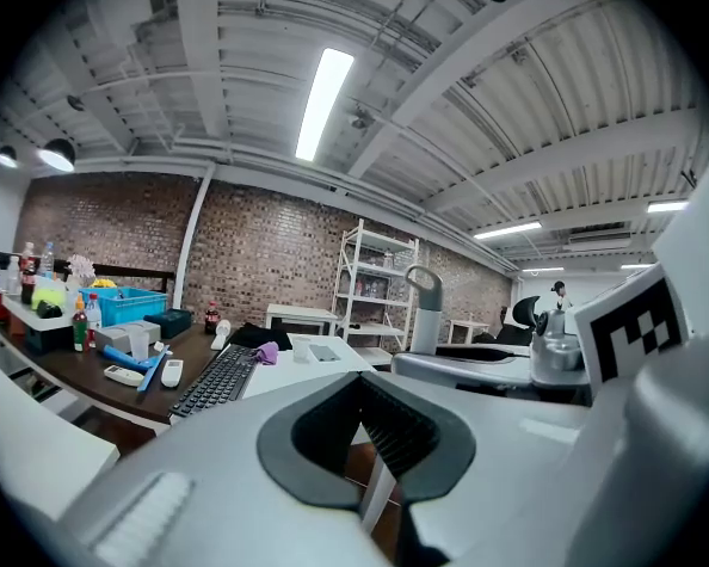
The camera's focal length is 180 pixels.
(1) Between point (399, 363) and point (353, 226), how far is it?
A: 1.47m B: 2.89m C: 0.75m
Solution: B: 2.89m
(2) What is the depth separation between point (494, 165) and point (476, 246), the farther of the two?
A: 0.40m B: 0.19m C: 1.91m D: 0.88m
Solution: C: 1.91m
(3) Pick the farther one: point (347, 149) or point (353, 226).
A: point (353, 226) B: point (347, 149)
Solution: A: point (353, 226)
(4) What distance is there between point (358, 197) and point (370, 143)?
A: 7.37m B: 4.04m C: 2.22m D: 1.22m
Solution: D: 1.22m
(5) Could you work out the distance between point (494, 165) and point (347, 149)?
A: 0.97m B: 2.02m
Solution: B: 2.02m
